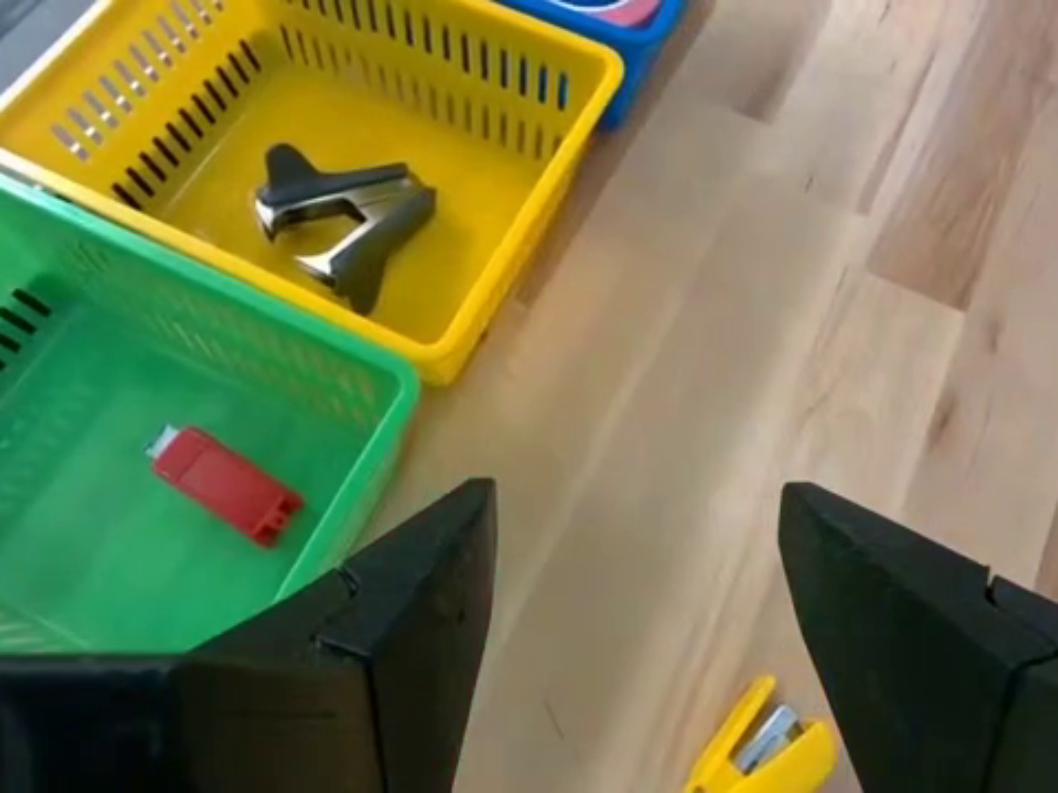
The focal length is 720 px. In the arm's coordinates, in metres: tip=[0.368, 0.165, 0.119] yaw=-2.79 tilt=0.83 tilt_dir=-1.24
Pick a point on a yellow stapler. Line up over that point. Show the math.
Yellow stapler: at (772, 752)
Where the gripper would land: (607, 642)
Error right in the picture ≈ 0.044 m
Error up in the picture ≈ -0.029 m
Picture right, in the arm's axes = (cos(yaw), sin(yaw)) = (cos(-2.79), sin(-2.79)) = (-0.939, -0.344)
Picture up, in the arm's axes = (-sin(yaw), cos(yaw)) = (0.344, -0.939)
Move = error right * picture right + error up * picture up = 0.044 * (-0.939, -0.344) + (-0.029) * (0.344, -0.939) = (-0.051, 0.012) m
New position = tip + move = (0.368, 0.165) + (-0.051, 0.012) = (0.317, 0.177) m
Distance to move = sqrt((-0.051)^2 + 0.012^2) = 0.052 m
Already lined up (within 0.02 m)? 0.052 >= 0.02, so no
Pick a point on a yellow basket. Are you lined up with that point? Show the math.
Yellow basket: at (448, 87)
Where the gripper would land: (607, 642)
Error right in the picture ≈ -0.053 m
Error up in the picture ≈ 0.180 m
Picture right, in the arm's axes = (cos(yaw), sin(yaw)) = (cos(-2.79), sin(-2.79)) = (-0.939, -0.344)
Picture up, in the arm's axes = (-sin(yaw), cos(yaw)) = (0.344, -0.939)
Move = error right * picture right + error up * picture up = -0.053 * (-0.939, -0.344) + 0.180 * (0.344, -0.939) = (0.112, -0.151) m
New position = tip + move = (0.368, 0.165) + (0.112, -0.151) = (0.480, 0.014) m
Distance to move = sqrt(0.112^2 + (-0.151)^2) = 0.188 m
Lined up (within 0.02 m)? 0.188 >= 0.02, so no
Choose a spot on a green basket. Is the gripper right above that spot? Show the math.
Green basket: at (60, 340)
Where the gripper would land: (607, 642)
Error right in the picture ≈ -0.178 m
Error up in the picture ≈ 0.092 m
Picture right, in the arm's axes = (cos(yaw), sin(yaw)) = (cos(-2.79), sin(-2.79)) = (-0.939, -0.344)
Picture up, in the arm's axes = (-sin(yaw), cos(yaw)) = (0.344, -0.939)
Move = error right * picture right + error up * picture up = -0.178 * (-0.939, -0.344) + 0.092 * (0.344, -0.939) = (0.199, -0.025) m
New position = tip + move = (0.368, 0.165) + (0.199, -0.025) = (0.567, 0.140) m
Distance to move = sqrt(0.199^2 + (-0.025)^2) = 0.201 m
Lined up (within 0.02 m)? 0.201 >= 0.02, so no
